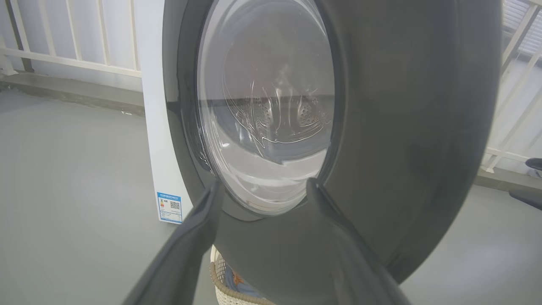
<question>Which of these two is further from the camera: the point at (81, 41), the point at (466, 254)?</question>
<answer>the point at (81, 41)</answer>
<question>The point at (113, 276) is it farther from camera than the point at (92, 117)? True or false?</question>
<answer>false</answer>
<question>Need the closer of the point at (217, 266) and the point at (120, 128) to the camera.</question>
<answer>the point at (217, 266)</answer>
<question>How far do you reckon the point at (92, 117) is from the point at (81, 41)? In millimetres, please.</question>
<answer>roughly 487mm</answer>
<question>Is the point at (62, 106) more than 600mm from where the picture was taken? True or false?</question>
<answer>true</answer>
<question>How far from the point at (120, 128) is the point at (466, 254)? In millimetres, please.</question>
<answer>roughly 1734mm</answer>
